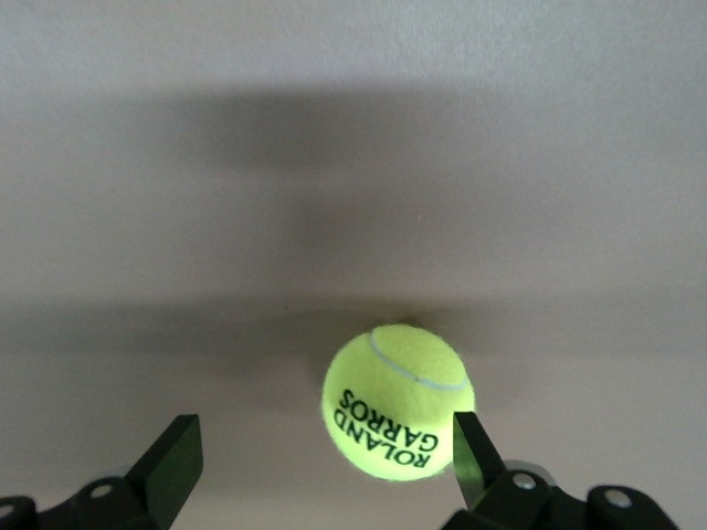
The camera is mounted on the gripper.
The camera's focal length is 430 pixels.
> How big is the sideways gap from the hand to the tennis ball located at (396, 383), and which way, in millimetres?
27 mm right
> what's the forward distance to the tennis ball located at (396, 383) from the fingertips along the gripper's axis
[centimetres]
1.0 cm
